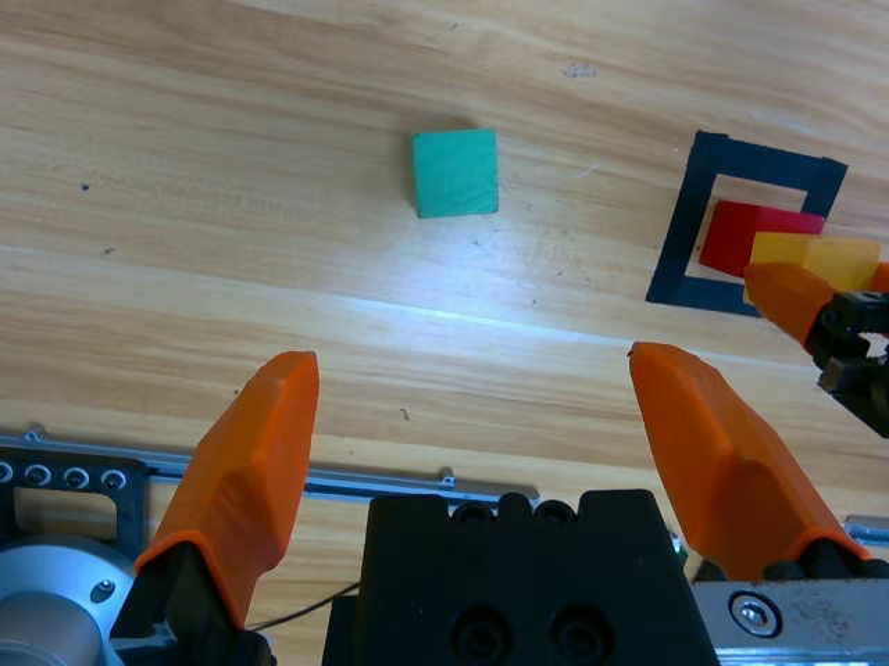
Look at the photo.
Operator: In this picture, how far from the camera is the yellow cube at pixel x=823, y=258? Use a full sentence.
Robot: Looking through the camera, the yellow cube at pixel x=823, y=258 is about 26.1 centimeters away.
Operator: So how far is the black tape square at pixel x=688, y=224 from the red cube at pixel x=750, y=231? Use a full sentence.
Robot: The actual distance between the black tape square at pixel x=688, y=224 and the red cube at pixel x=750, y=231 is close to 3.9 centimeters.
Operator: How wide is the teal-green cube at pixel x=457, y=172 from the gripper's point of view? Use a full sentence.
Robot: Edge to edge, the teal-green cube at pixel x=457, y=172 spans 4.1 centimeters.
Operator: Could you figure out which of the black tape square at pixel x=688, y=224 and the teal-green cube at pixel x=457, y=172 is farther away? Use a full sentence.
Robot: For the black tape square at pixel x=688, y=224 versus the teal-green cube at pixel x=457, y=172, the deeper object is the black tape square.
